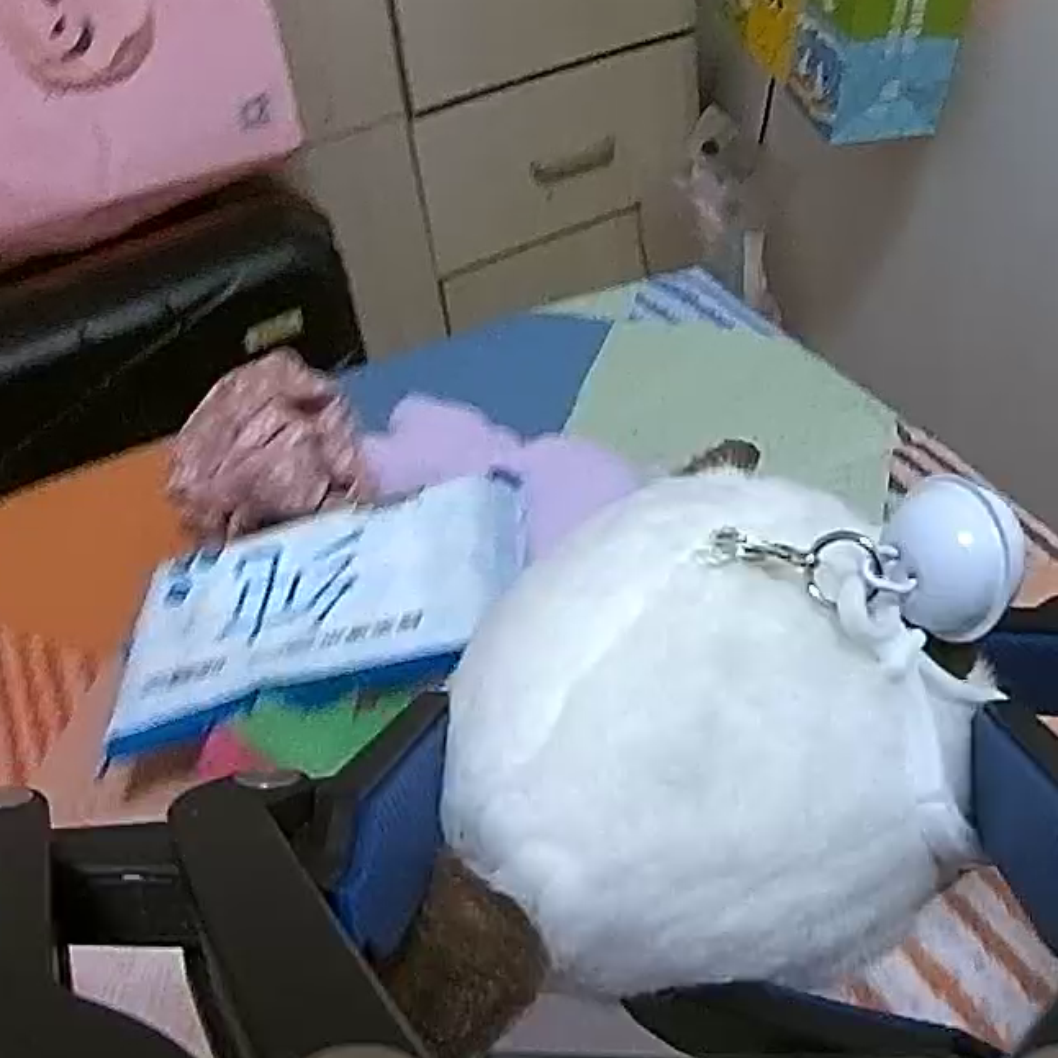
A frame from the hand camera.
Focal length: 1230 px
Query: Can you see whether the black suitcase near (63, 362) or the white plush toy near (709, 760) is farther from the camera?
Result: It's the black suitcase.
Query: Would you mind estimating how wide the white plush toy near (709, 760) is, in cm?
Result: I'd say 6.2 cm.
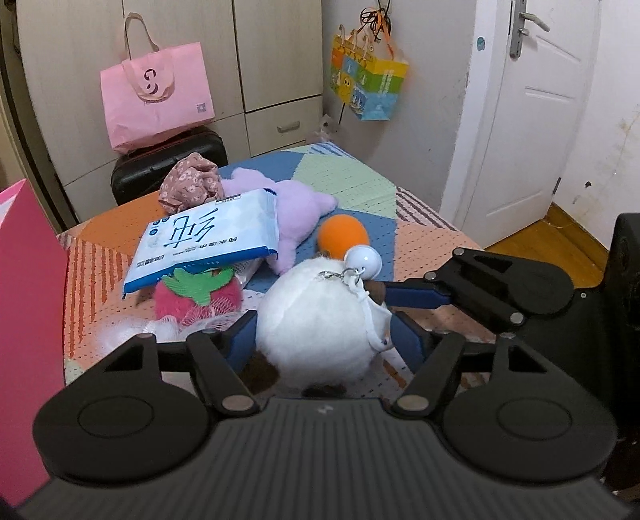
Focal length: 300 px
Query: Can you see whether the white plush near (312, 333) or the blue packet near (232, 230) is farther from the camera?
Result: It's the blue packet.
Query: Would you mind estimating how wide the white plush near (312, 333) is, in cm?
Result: I'd say 5.2 cm.
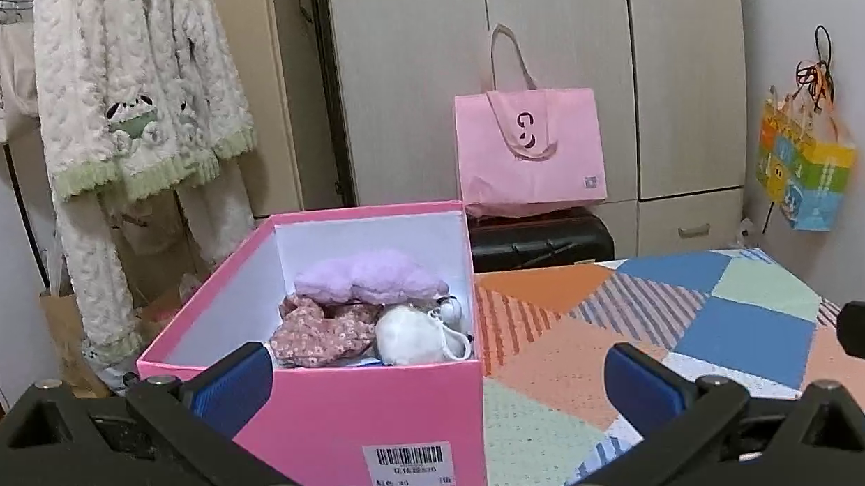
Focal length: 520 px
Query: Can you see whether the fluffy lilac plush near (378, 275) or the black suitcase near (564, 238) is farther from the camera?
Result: It's the black suitcase.
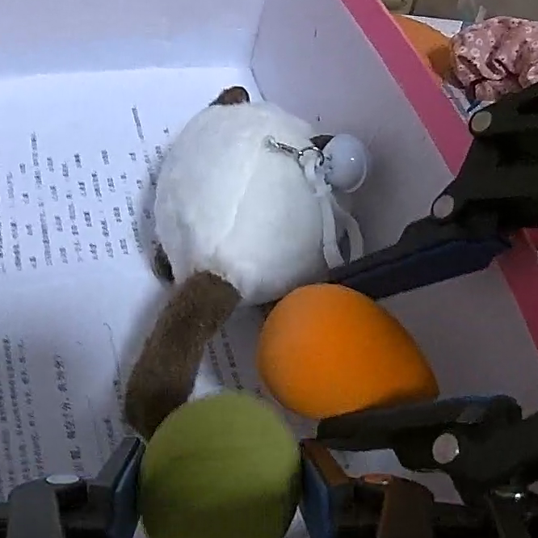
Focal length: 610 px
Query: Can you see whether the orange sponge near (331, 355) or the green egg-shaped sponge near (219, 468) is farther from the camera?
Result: It's the orange sponge.
